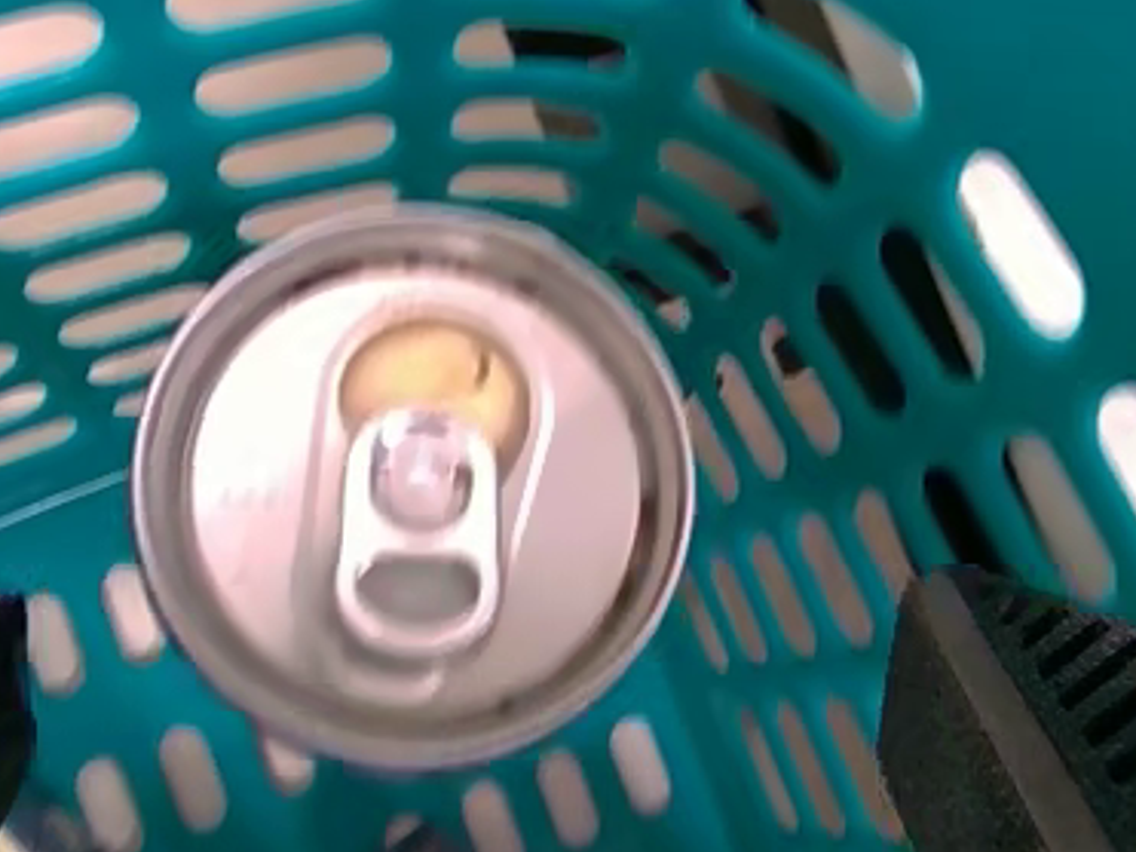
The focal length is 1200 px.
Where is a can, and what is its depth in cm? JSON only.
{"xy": [411, 470], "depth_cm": 11.8}
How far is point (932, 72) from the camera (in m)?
0.13
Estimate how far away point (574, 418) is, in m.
0.12
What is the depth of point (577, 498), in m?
0.12
